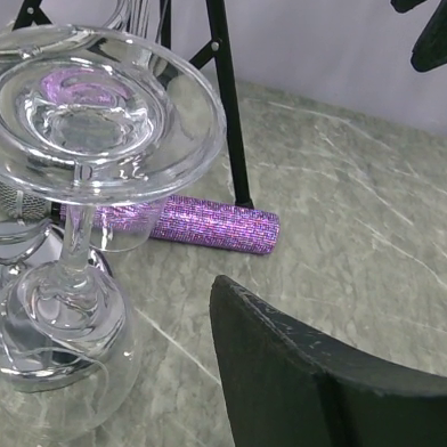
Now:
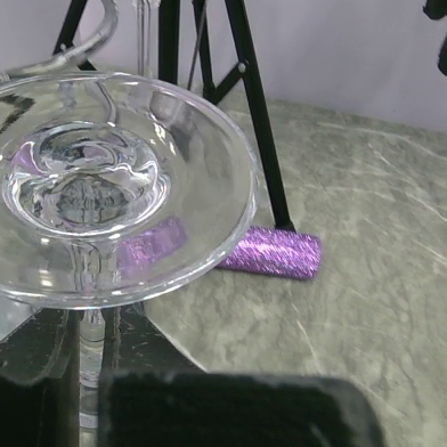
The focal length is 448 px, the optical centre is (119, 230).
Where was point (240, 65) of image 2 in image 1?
[213, 43]
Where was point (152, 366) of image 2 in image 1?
on the gripper
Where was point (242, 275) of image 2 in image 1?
[205, 249]
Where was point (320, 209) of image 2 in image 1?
[274, 187]
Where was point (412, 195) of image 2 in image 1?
[353, 176]
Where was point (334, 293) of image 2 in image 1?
[288, 267]
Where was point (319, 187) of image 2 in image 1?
[272, 166]
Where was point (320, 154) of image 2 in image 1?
[272, 133]
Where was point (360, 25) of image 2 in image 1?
[312, 9]
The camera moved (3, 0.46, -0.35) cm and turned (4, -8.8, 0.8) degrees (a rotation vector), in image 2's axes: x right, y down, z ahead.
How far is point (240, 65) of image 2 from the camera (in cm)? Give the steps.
Same point in image 1: (213, 43)
Lens distortion: small
With the camera's turn undone = (213, 43) rotated by (-4, 8.8, -0.8) degrees = (282, 70)
Parallax in x = 282 − 240 = 42 px
Pixels from centre = 282 − 119 = 163 px
Depth = (focal length × move right − pixels from centre × move ahead) / parallax = (448 × 3 − 163 × (-0.35)) / 42 = (1344 − (-57.05)) / 42 = 1401.05 / 42 = 33.4 cm
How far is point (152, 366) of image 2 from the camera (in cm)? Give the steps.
Same point in image 1: it moves with the camera, so can't triangulate
Depth ≈ 7.5 cm
